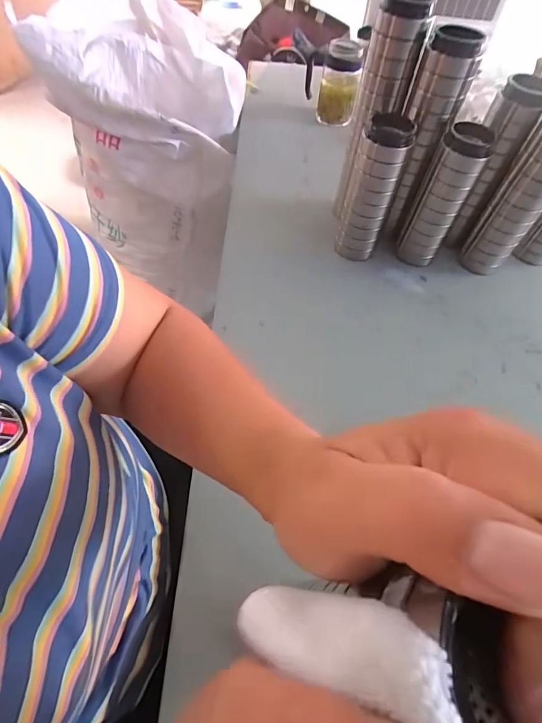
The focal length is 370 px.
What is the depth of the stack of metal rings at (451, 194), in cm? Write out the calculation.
Opposite edges: (477, 123), (412, 266)
Physical size ≈ 22.3 cm
Apparent size = √((477 - 412)² + (266 - 123)²) = 157 px
Distance = focal length · physical size / apparent size = 370 · 22.3 / 157 = 52.6 cm
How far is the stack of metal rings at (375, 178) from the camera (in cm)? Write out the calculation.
Opposite edges: (397, 113), (343, 257)
Physical size ≈ 21.9 cm
Apparent size = √((397 - 343)² + (257 - 113)²) = 154 px
Distance = focal length · physical size / apparent size = 370 · 21.9 / 154 = 52.6 cm
